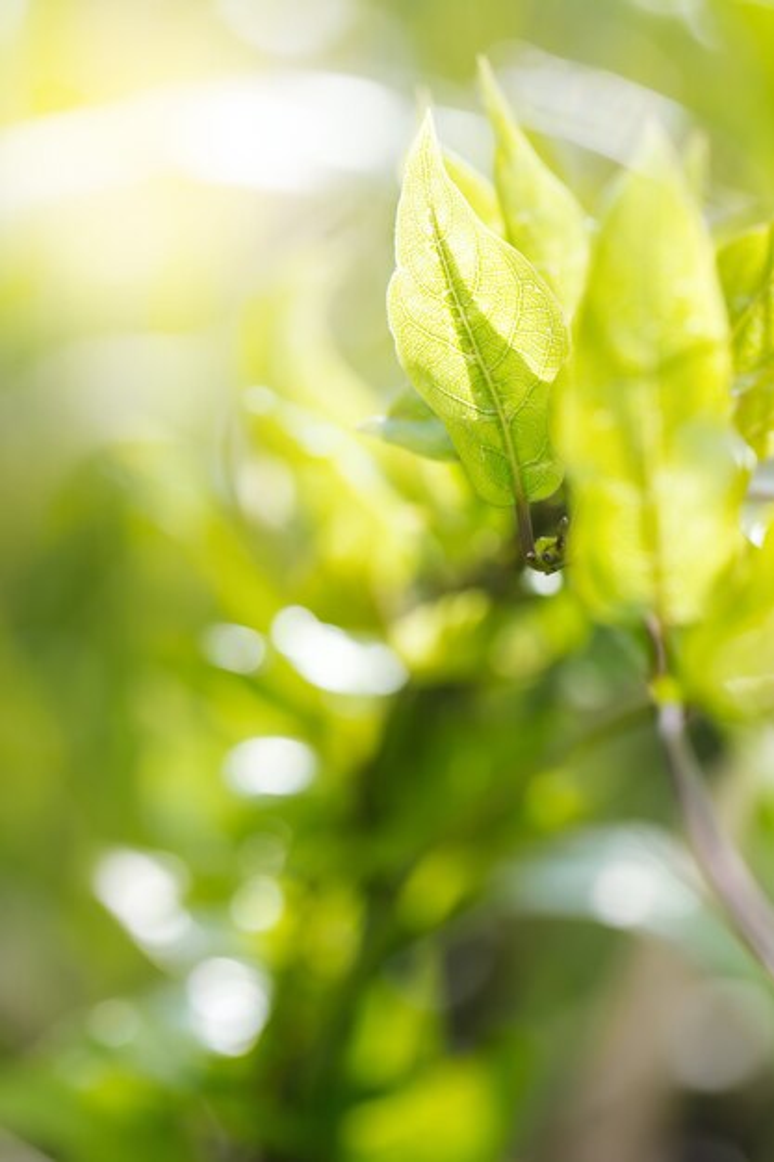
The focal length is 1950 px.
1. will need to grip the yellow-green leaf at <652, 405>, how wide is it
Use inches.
Maybe 0.7 in.
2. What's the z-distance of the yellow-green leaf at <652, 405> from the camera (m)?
Approximately 0.213 m.
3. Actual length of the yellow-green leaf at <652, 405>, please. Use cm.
5.2 cm.
